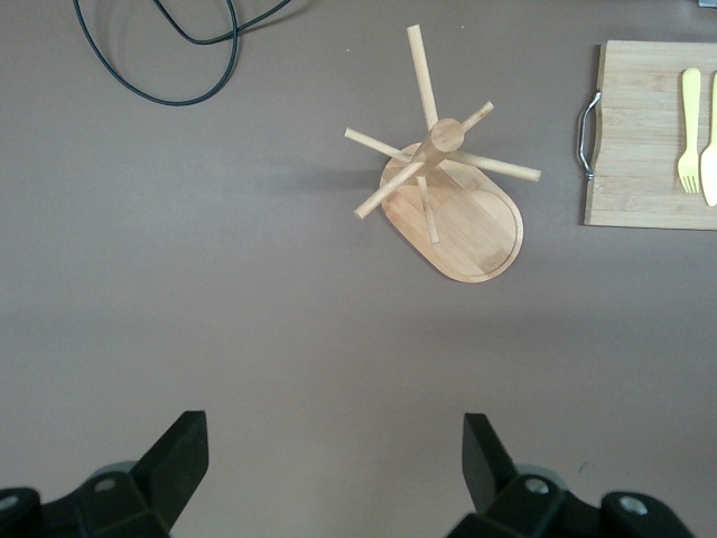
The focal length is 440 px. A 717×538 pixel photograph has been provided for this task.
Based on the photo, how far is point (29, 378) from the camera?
0.636m

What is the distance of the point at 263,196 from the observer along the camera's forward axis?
602mm

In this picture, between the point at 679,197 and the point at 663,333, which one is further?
the point at 663,333

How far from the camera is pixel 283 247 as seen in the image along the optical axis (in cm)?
61.0

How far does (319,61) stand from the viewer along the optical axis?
1.905 ft

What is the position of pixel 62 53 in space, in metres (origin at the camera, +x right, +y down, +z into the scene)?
(-0.406, -0.299, 0.583)

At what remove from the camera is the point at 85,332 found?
2.060 ft

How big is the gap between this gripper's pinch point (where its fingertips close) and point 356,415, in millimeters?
495

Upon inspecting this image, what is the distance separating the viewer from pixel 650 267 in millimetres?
606

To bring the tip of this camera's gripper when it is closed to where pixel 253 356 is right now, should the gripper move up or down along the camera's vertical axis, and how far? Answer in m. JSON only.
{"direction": "down", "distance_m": 0.058}

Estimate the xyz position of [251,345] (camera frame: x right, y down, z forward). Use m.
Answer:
(-0.160, 0.104, 0.627)

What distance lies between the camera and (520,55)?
0.576 m

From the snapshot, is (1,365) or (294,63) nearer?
(294,63)

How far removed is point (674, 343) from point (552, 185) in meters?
0.291

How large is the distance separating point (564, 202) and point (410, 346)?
29.3 centimetres

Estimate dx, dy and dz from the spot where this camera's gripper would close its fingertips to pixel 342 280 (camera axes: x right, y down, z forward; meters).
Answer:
(-0.018, -0.053, 0.450)

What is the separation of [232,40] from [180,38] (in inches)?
2.76

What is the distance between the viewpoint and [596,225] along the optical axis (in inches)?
23.53

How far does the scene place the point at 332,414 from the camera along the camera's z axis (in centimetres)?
63.8

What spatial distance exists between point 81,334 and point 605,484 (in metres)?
0.807

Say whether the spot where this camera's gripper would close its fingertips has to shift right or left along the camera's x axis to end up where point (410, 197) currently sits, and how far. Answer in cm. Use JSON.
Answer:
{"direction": "right", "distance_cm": 7.6}

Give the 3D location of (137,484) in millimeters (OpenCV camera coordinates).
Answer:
(-59, 55, 112)

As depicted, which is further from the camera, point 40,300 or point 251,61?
point 40,300

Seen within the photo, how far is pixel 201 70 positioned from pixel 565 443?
741 millimetres

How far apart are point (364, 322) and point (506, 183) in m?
0.276
